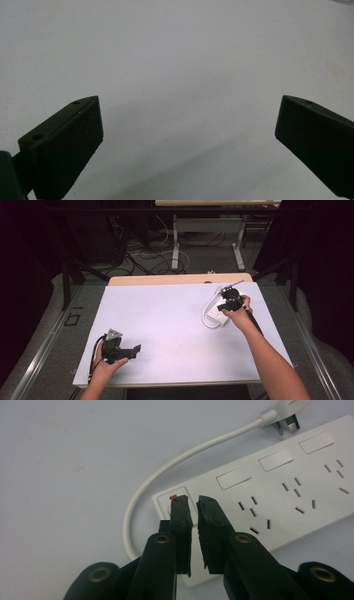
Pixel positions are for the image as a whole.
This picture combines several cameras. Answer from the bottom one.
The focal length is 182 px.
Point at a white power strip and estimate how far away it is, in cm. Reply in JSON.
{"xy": [288, 496], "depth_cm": 15.8}
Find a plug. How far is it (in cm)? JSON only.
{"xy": [282, 417], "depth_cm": 18.0}
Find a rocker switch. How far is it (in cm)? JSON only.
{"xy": [233, 478], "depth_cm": 16.5}
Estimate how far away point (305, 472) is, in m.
0.162
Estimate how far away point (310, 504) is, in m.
0.155
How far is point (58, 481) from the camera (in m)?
0.204
